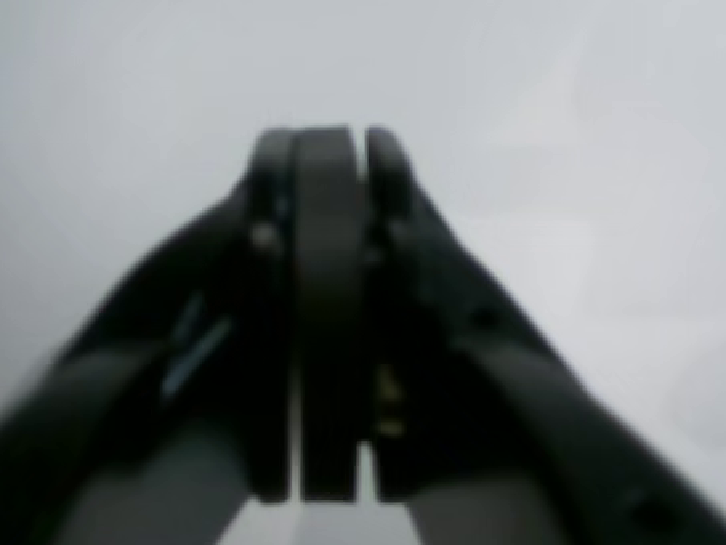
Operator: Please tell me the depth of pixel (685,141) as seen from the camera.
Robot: Somewhere near 7.7 in.
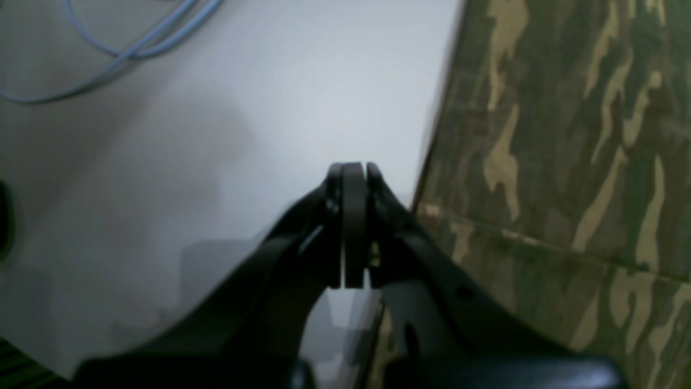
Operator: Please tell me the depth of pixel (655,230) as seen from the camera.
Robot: Somewhere near 6.1 in.
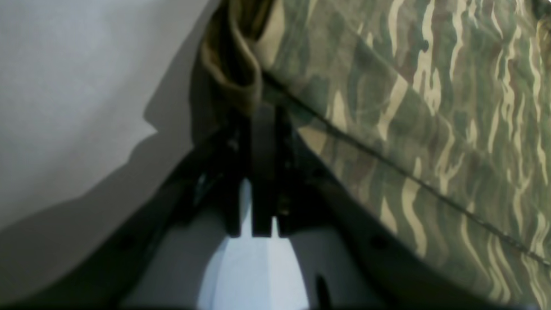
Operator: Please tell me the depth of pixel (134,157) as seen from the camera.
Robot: Somewhere near 3.9 in.
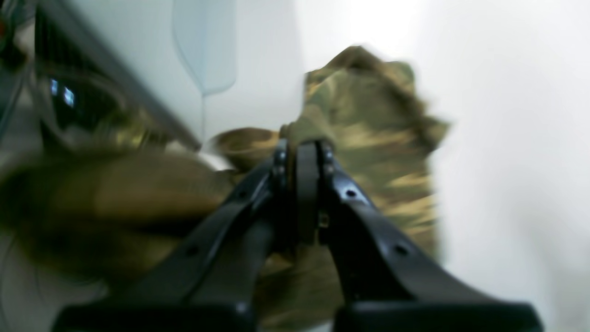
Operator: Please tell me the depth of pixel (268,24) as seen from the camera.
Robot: Somewhere near 17.1 in.
